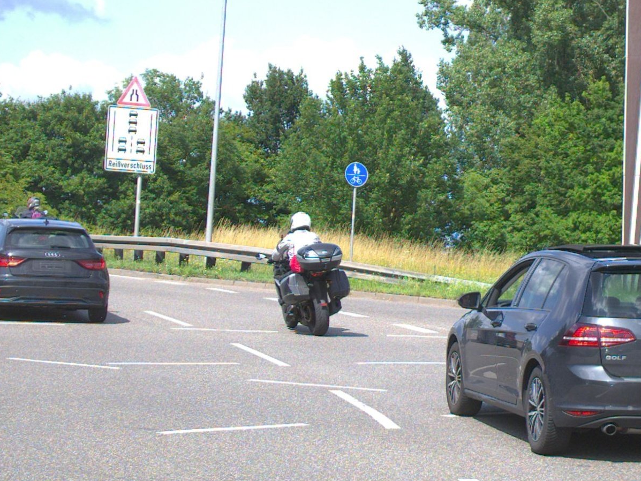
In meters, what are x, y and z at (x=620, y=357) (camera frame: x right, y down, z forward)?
(1.93, 0.75, 11.74)

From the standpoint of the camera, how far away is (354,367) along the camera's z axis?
20.1 meters

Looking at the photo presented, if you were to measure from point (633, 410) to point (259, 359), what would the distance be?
9.68 meters

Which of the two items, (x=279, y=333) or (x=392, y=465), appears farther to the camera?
(x=279, y=333)

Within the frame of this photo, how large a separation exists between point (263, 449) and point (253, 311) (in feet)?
54.0

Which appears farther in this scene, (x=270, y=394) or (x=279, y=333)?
(x=279, y=333)

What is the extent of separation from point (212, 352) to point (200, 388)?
14.0ft

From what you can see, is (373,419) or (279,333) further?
(279,333)

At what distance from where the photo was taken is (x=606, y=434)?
39.1 ft

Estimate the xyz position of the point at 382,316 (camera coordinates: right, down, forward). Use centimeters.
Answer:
(99, 121, 2938)

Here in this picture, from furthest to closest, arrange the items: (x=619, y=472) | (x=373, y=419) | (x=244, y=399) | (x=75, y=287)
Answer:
(x=75, y=287) > (x=244, y=399) > (x=373, y=419) > (x=619, y=472)

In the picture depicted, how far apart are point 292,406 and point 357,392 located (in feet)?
5.34

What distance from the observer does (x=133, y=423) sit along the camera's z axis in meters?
14.0

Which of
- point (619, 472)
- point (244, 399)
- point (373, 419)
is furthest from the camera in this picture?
point (244, 399)

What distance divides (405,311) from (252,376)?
1251cm

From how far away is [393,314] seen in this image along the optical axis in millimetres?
30105

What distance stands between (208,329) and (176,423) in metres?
10.9

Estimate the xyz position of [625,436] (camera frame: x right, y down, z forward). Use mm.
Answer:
(1968, 1253, 11786)

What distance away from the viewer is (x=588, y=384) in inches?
474

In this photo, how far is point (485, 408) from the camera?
14825 millimetres

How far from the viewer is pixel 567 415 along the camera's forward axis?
12.3 meters

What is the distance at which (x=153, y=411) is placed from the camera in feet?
49.1

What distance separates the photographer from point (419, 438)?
13.8m
